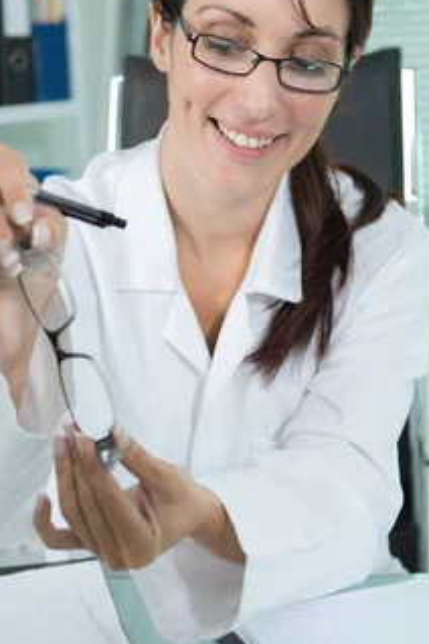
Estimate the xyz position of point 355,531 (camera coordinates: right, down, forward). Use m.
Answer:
(0.12, 0.19, 1.18)

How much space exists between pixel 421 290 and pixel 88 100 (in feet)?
6.30

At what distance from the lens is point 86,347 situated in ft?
4.93

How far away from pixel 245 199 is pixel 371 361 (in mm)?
253

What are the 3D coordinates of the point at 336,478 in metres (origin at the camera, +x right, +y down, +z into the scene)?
(0.11, 0.14, 1.22)

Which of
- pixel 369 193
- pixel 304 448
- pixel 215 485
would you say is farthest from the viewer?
pixel 369 193

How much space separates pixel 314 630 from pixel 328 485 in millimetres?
133

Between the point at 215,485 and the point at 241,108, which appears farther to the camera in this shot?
the point at 241,108

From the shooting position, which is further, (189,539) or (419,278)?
(419,278)

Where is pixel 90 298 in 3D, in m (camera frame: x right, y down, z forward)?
(-0.14, -0.03, 1.53)

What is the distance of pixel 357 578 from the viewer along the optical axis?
119cm

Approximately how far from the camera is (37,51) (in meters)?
2.77

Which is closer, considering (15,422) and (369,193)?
(15,422)

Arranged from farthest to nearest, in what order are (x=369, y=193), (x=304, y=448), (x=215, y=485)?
(x=369, y=193), (x=304, y=448), (x=215, y=485)

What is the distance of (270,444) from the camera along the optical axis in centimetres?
147

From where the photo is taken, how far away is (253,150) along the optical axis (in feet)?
4.80

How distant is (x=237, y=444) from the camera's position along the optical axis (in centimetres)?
149

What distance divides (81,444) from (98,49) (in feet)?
8.13

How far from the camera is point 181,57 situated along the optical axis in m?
1.46

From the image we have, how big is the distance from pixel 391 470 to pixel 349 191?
1.42 ft

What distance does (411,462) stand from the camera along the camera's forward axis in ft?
5.83

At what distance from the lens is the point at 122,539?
3.14ft
